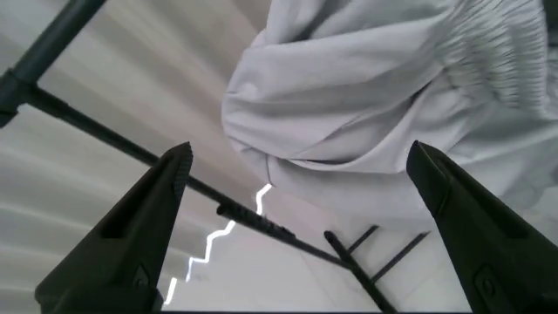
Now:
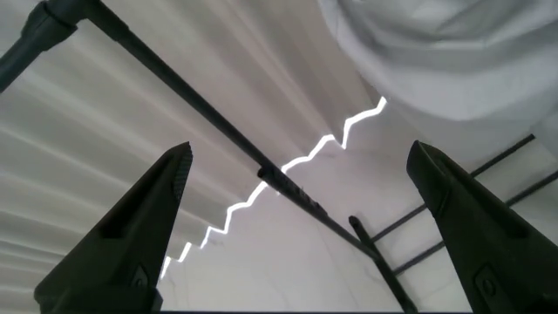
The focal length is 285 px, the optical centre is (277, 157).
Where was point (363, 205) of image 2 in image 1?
[335, 220]
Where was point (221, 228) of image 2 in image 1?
[203, 257]
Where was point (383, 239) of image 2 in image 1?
[357, 250]
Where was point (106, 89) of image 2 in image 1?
[68, 140]
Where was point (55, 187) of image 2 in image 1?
[23, 244]
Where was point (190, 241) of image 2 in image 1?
[175, 276]
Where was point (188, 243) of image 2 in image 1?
[174, 279]
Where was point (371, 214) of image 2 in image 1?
[344, 227]
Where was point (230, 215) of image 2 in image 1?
[210, 243]
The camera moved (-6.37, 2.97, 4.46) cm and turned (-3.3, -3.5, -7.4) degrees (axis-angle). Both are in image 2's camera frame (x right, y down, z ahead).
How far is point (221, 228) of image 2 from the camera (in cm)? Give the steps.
In image 1: (203, 257)
Lens distortion: small
Without the rotation = (203, 257) rotated by (3.3, 3.5, 7.4) degrees = (212, 229)
Disparity in x = 212 - 221 = -9 px, too small to triangulate
Depth by eye: about 161.6 cm
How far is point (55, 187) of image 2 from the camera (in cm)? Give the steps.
In image 1: (23, 244)
Lens distortion: small
Without the rotation = (23, 244) rotated by (3.3, 3.5, 7.4) degrees = (48, 192)
Disparity in x = 48 - 55 = -7 px, too small to triangulate
Depth by eye: about 111.3 cm
